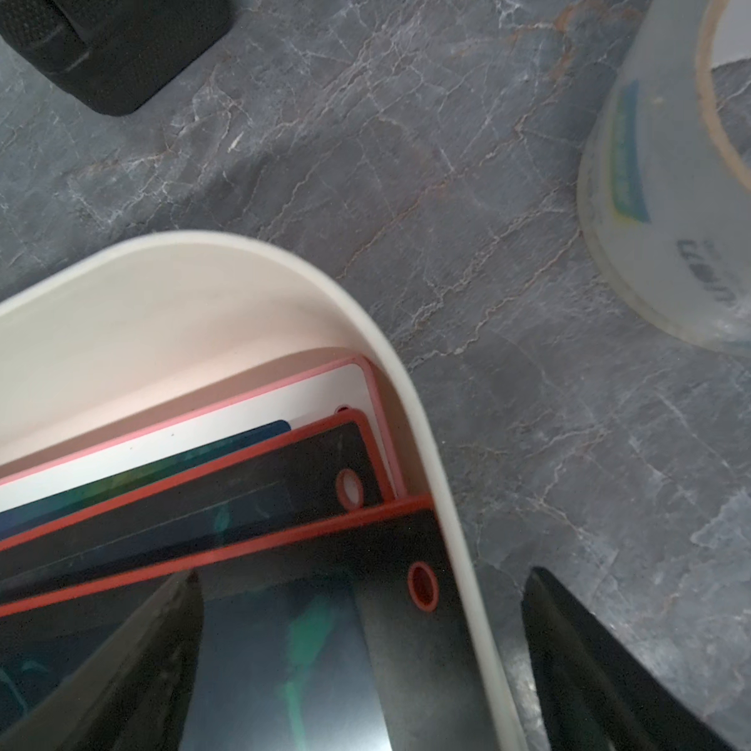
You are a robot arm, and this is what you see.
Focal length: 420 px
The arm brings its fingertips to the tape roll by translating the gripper 0.077 m right, 0.065 m up and 0.029 m forward.
